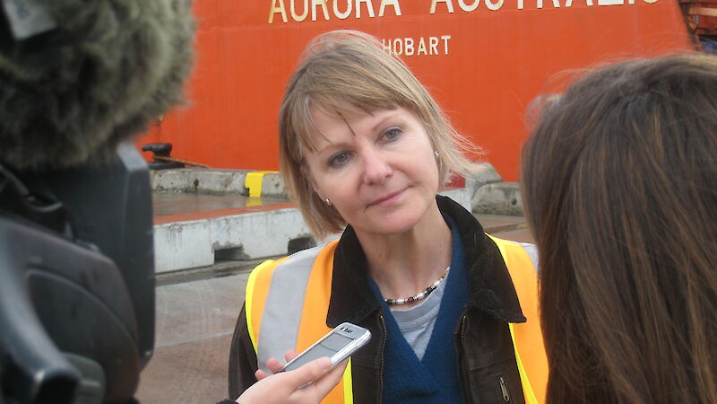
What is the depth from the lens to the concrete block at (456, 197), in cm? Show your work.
Opposite edges: (439, 192), (471, 211)
True size across the view ≈ 38.3 cm
Apparent size = sqrt((471 - 439)^2 + (211 - 192)^2) = 37 px
Focal length ≈ 830 px
Distance = focal length * true size / apparent size = 830 * 38.3 / 37 = 859.2 cm
